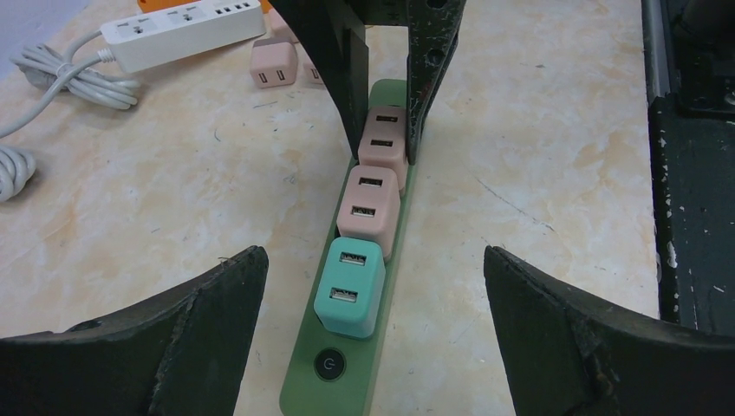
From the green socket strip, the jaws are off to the right as seen in the photo.
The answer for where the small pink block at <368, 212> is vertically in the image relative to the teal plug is up.
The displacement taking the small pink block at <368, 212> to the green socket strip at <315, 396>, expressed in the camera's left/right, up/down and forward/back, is 3 centimeters to the left, 10 centimeters down and 0 centimeters forward.
